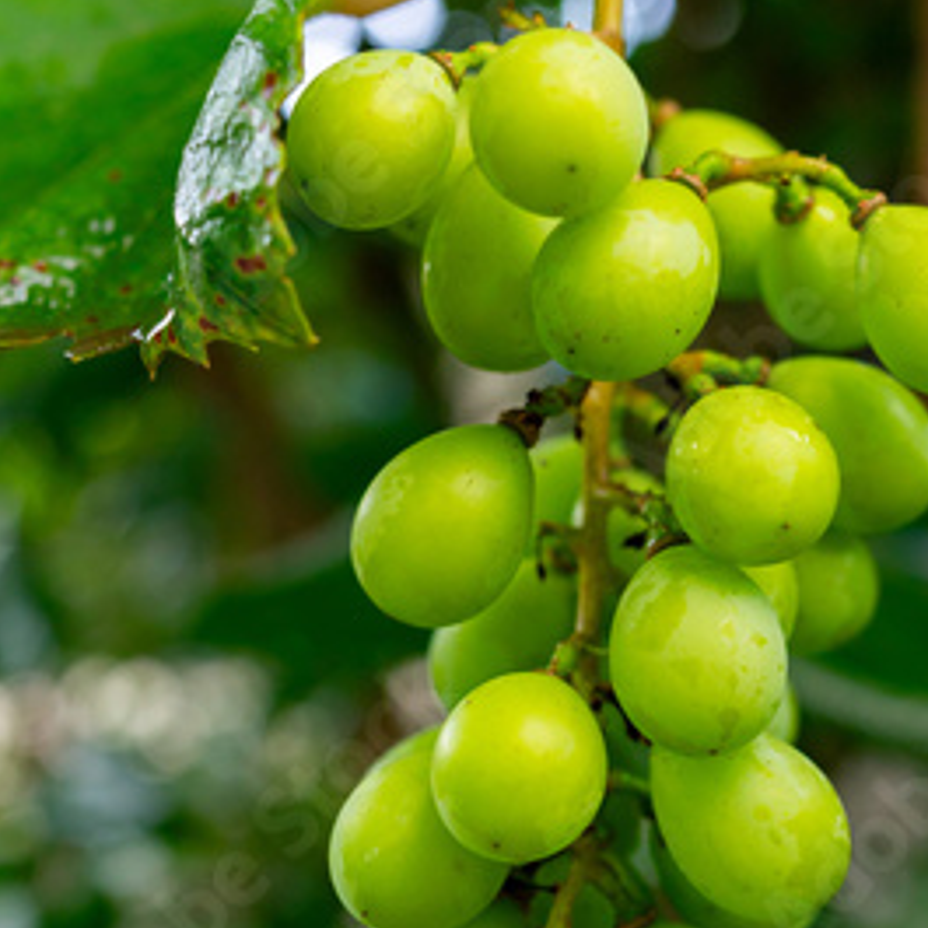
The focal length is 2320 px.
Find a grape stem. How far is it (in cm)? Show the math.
Location: (782, 176)
Endpoints: (670, 173), (884, 197)
Size in pixels = √((884 - 670)² + (197 - 173)²) = 215 px
Real size ≈ 2.5 cm
Distance from the camera = focal length × real size / size in pixels = 2320 × 2.5 / 215 = 27.0 cm
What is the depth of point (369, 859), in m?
0.260
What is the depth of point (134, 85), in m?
0.301
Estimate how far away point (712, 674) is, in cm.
24.5
